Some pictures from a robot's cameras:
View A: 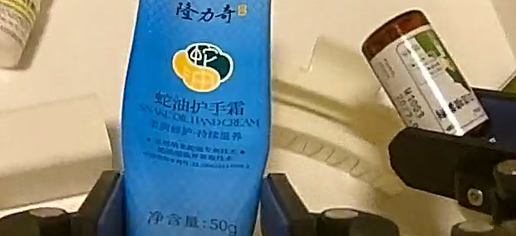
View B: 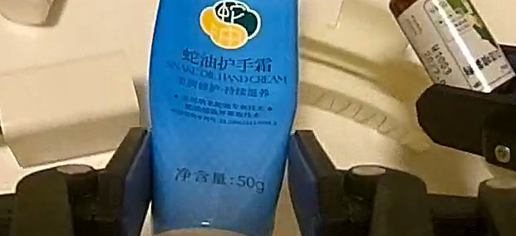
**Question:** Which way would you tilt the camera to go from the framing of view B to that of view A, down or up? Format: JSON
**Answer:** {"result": "up"}

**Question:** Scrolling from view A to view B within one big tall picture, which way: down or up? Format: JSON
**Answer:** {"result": "down"}

